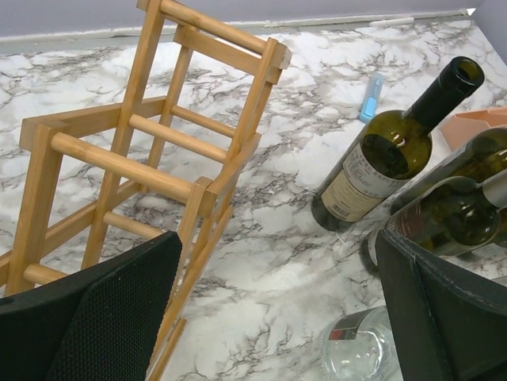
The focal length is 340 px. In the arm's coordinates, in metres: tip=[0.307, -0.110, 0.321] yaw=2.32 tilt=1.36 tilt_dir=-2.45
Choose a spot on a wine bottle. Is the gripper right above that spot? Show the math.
Wine bottle: at (447, 221)
Going straight down, the gripper lands at: (223, 324)
Gap right in the image ≈ 0.190 m
Gap up in the image ≈ 0.073 m
Image right, in the arm's axes = (cos(yaw), sin(yaw)) = (cos(2.32), sin(2.32)) = (-0.681, 0.732)
Image up, in the arm's axes = (-sin(yaw), cos(yaw)) = (-0.732, -0.681)
Move = gap right × image right + gap up × image up = 0.190 × (-0.681, 0.732) + 0.073 × (-0.732, -0.681) = (-0.183, 0.089) m
Target = tip + move = (0.307, -0.110) + (-0.183, 0.089) = (0.124, -0.021) m
Length of the move = √((-0.183)² + 0.089²) = 0.203 m
Lined up (within 0.02 m)? 0.203 ≥ 0.02, so no
